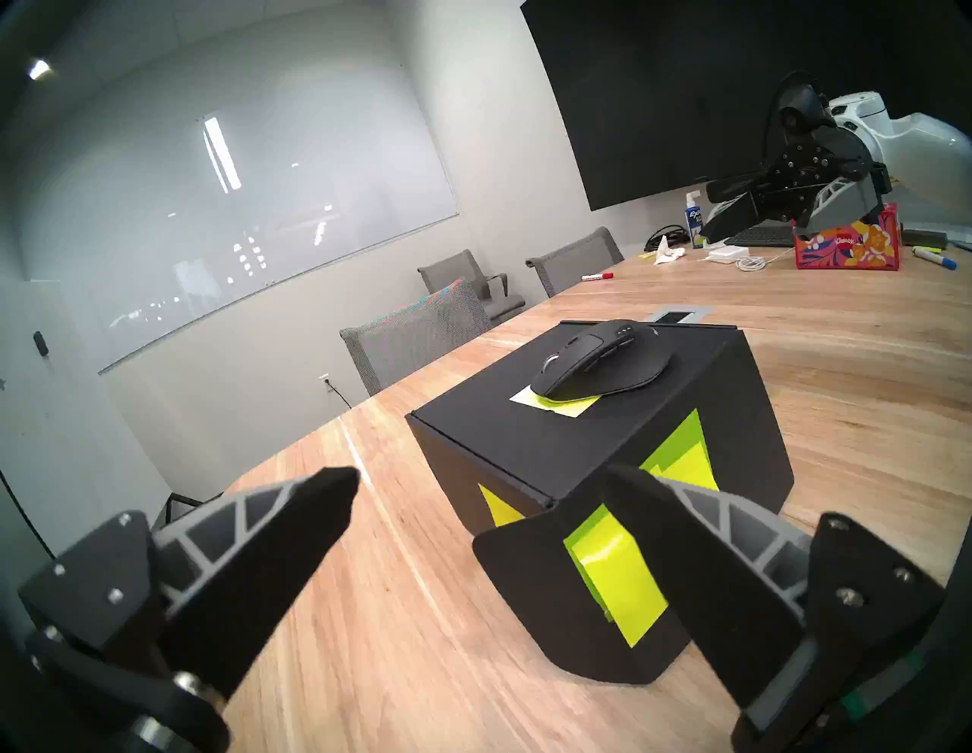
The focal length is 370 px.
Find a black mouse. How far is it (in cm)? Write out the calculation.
Position in the image: (571, 375)
Edges: (539, 372), (662, 346)
Span in pixels = √((662 - 539)² + (372 - 346)²) = 126 px
Actual span ≈ 9.5 cm
Depth = focal length × actual span / span in pixels = 370 × 9.5 / 126 = 27.9 cm
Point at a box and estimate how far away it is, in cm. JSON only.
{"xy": [514, 466], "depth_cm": 22.6}
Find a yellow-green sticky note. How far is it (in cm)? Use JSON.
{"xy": [605, 555], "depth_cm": 19.1}
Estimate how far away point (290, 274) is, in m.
2.342
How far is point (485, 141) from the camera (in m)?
2.156
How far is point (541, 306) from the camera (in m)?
1.191
